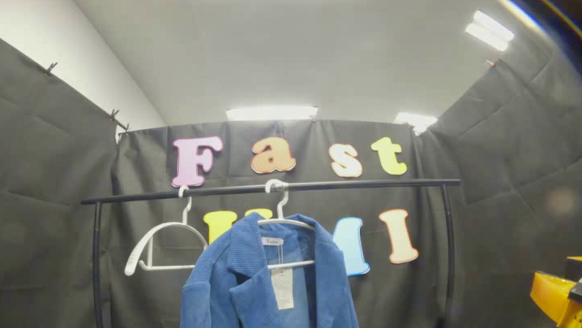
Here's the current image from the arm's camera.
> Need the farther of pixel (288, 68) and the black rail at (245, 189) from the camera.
pixel (288, 68)
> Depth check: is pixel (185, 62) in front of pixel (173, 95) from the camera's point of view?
yes
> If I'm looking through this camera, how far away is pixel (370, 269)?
roughly 103.0 centimeters
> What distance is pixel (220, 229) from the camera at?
roughly 118.4 centimeters
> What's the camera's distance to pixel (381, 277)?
roughly 100.8 centimeters
